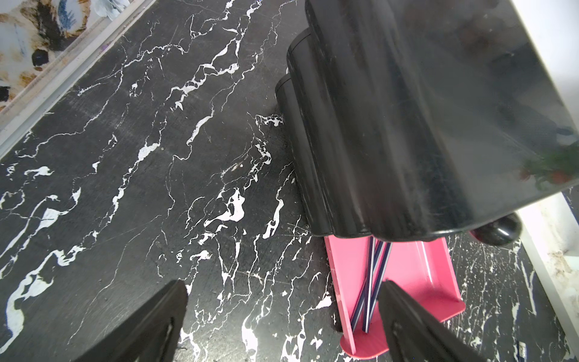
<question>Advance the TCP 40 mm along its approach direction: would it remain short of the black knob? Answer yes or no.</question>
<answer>Yes.</answer>
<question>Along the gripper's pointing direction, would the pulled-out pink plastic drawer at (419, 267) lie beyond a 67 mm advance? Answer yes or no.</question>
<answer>Yes.</answer>
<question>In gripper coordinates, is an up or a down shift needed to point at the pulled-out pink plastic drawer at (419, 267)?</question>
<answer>Down.</answer>
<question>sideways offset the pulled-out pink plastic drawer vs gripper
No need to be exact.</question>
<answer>199 mm to the right.</answer>
